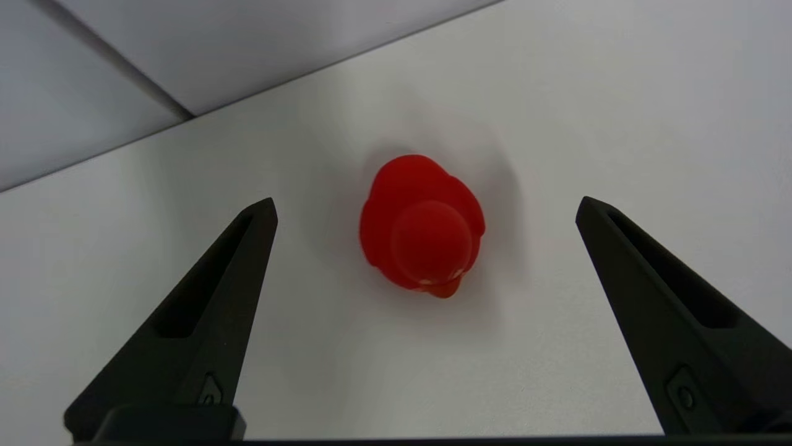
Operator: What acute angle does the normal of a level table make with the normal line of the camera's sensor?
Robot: About 12 deg.
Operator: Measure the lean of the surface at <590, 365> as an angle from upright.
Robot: About 90 deg.
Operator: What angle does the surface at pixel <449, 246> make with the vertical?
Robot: About 80 deg.
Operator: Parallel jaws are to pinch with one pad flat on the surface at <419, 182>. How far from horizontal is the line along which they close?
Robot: About 65 deg.
